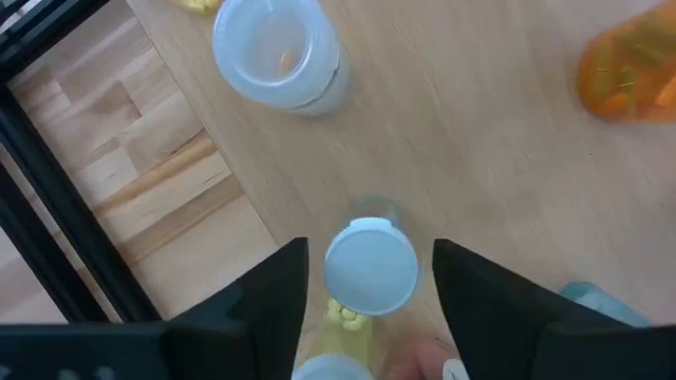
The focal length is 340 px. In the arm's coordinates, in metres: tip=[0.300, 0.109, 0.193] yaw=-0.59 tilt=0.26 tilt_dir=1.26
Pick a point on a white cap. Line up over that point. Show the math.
White cap: at (372, 268)
Spot straight below the gripper: (372, 252)
Offset right in the image ~ 0.000 m
Offset up in the image ~ -0.004 m
Image right, in the arm's axes = (cos(yaw), sin(yaw)) = (cos(-0.59), sin(-0.59)) = (0.831, -0.556)
Image up, in the arm's axes = (-sin(yaw), cos(yaw)) = (0.556, 0.831)
Move = offset right * image right + offset up * image up = 0.000 * (0.831, -0.556) + (-0.004) * (0.556, 0.831) = (-0.002, -0.003) m
New position = tip + move = (0.300, 0.109) + (-0.002, -0.003) = (0.298, 0.106) m
Length of the move = sqrt((-0.002)**2 + (-0.003)**2) = 0.004 m
Lined up before moving (within 0.02 m)? 0.004 < 0.02, so yes
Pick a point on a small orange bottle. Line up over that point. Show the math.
Small orange bottle: at (627, 63)
Spot straight below the gripper: (372, 252)
Offset right in the image ~ 0.094 m
Offset up in the image ~ 0.064 m
Image right, in the arm's axes = (cos(yaw), sin(yaw)) = (cos(-0.59), sin(-0.59)) = (0.831, -0.556)
Image up, in the arm's axes = (-sin(yaw), cos(yaw)) = (0.556, 0.831)
Move = offset right * image right + offset up * image up = 0.094 * (0.831, -0.556) + 0.064 * (0.556, 0.831) = (0.114, 0.001) m
New position = tip + move = (0.300, 0.109) + (0.114, 0.001) = (0.414, 0.110) m
Length of the move = sqrt(0.114**2 + 0.001**2) = 0.114 m
Lined up before moving (within 0.02 m)? 0.114 >= 0.02, so no
